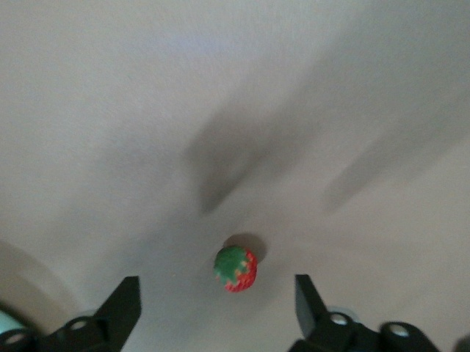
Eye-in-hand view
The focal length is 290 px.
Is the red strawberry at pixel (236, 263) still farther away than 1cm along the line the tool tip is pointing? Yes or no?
Yes.
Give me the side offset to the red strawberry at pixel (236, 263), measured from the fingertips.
Right: 1.1cm.
